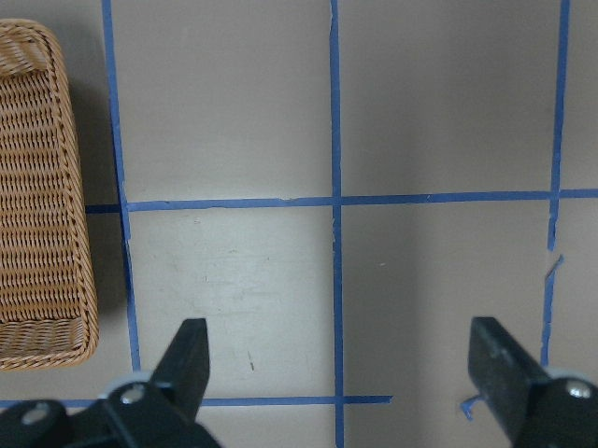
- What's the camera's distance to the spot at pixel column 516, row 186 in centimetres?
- About 47.2 cm
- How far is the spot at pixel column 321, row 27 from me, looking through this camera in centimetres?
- About 46.0 cm
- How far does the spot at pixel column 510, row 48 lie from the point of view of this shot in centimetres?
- About 46.1 cm
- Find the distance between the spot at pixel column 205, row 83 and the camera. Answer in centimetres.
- About 46.7 cm
